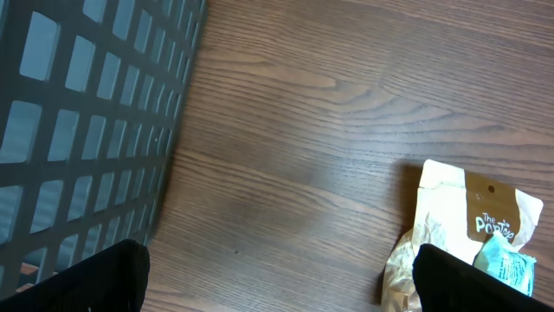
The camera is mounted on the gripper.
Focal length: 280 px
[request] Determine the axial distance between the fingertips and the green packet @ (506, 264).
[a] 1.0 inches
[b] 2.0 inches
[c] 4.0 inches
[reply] c
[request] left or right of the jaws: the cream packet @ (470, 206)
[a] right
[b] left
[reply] a
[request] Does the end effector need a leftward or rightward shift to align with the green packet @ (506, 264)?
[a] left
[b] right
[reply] b
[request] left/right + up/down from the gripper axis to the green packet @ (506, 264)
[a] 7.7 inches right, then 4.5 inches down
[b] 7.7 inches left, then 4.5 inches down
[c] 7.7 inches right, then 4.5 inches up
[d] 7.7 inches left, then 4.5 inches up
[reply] a
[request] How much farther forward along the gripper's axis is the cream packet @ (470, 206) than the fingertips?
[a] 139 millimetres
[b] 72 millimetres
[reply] a
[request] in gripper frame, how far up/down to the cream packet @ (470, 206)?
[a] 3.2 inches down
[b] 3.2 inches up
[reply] a
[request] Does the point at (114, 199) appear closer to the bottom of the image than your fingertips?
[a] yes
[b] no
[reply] b
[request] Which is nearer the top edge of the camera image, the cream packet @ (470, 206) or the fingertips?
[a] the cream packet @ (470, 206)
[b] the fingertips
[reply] a
